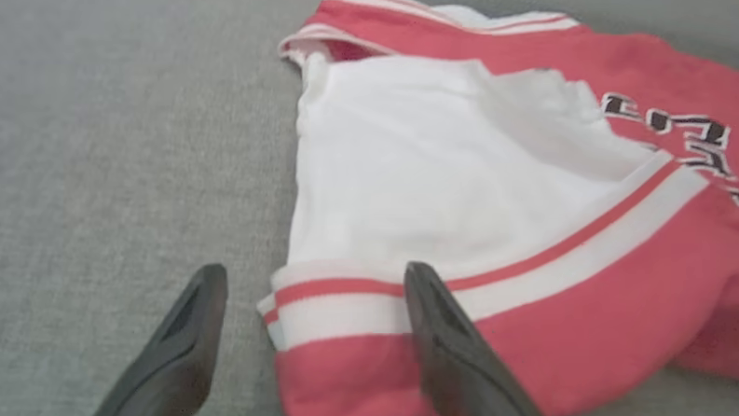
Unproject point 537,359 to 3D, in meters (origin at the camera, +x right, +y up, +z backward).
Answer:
(0.041, -0.037, -0.114)

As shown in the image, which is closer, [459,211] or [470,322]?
[470,322]

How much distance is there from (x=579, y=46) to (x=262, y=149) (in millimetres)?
202

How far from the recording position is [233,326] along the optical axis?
11.1 centimetres

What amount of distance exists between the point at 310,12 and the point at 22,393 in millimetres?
239

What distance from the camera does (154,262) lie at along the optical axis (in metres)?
0.12

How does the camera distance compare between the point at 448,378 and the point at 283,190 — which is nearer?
the point at 448,378

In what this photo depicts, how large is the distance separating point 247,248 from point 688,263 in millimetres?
125

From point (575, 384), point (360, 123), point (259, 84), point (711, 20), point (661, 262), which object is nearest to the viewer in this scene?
point (575, 384)

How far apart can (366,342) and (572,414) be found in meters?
0.05

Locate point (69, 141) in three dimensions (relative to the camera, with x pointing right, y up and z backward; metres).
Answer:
(-0.101, 0.023, -0.143)

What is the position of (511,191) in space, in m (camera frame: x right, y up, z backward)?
(0.045, 0.005, -0.155)

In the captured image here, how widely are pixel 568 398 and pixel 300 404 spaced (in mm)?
63

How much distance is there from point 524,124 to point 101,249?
149mm

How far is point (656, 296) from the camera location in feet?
0.42

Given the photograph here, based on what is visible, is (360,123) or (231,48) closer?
(360,123)

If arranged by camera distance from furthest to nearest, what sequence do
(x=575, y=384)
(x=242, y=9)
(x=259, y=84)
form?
(x=242, y=9), (x=259, y=84), (x=575, y=384)

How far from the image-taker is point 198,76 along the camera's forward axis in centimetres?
18.6

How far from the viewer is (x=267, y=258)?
128mm

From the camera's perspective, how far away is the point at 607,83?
0.25 metres

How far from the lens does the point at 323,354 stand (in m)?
0.10

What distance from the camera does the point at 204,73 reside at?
0.19m

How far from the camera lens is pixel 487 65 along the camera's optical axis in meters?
0.24
